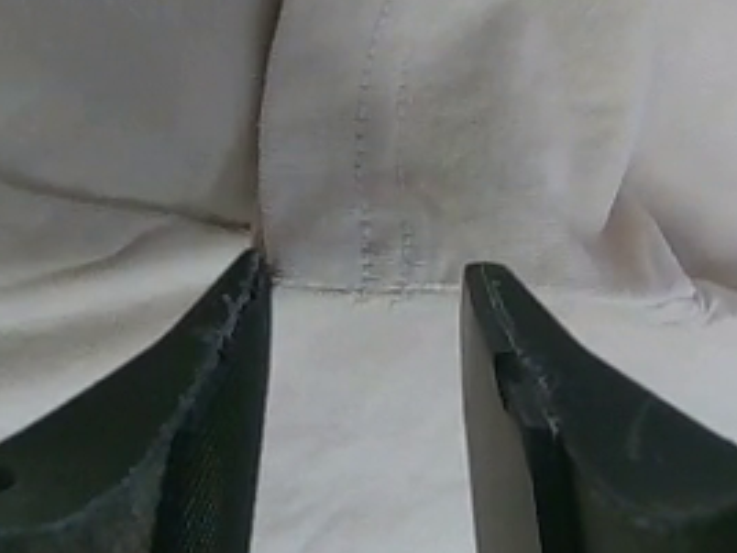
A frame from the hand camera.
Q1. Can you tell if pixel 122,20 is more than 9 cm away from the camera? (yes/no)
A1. yes

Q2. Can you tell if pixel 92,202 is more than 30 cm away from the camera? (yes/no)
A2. no

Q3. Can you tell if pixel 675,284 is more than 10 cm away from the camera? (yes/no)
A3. yes

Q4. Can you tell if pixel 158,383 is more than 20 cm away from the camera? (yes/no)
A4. no

